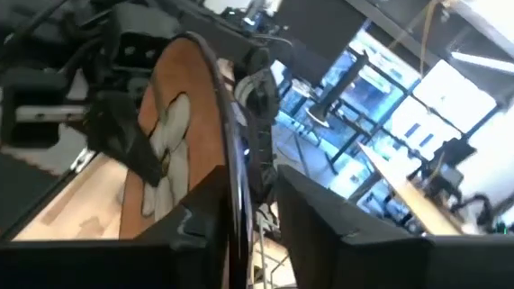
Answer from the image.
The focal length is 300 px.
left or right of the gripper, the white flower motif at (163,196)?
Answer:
left
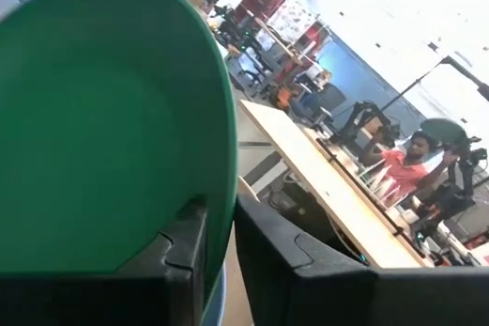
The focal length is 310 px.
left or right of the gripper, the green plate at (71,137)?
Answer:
left
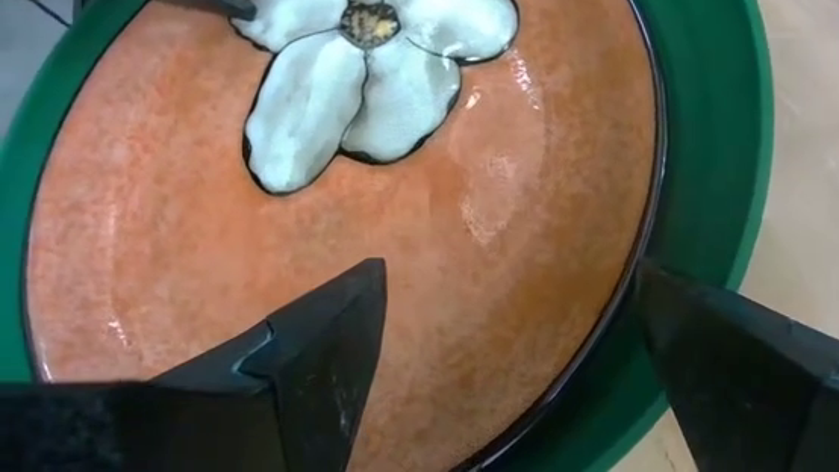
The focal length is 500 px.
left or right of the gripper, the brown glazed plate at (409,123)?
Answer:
left
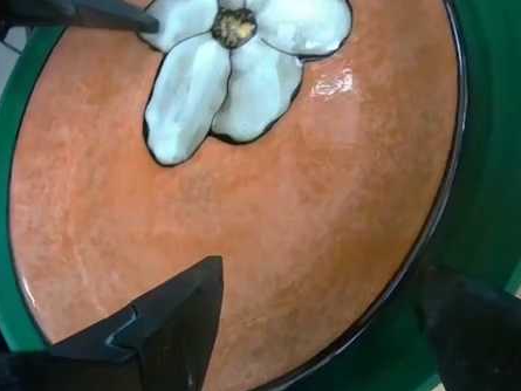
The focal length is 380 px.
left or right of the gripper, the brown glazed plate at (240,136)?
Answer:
left
